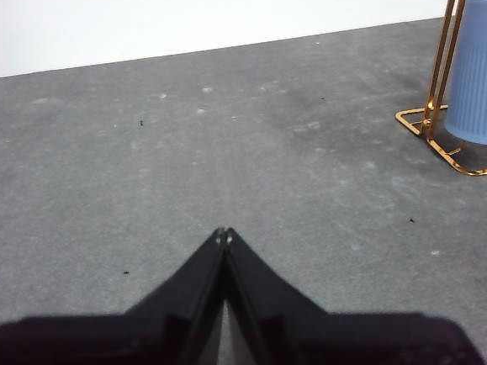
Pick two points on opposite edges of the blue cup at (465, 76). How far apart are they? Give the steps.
True span ≈ 10.7 cm
Endpoints: (465, 4), (465, 140)
Span in pixels = 140 − 4 = 136 px
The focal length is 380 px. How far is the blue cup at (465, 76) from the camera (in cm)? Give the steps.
Distance from the camera = focal length × true span ÷ span in pixels = 380 × 10.7 ÷ 136 = 29.9 cm
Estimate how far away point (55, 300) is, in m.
0.267
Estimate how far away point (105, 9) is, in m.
0.663
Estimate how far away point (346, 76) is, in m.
0.552
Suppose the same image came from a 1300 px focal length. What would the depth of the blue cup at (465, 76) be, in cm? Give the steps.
Distance from the camera = focal length × true span ÷ span in pixels = 1300 × 10.7 ÷ 136 = 102.3 cm
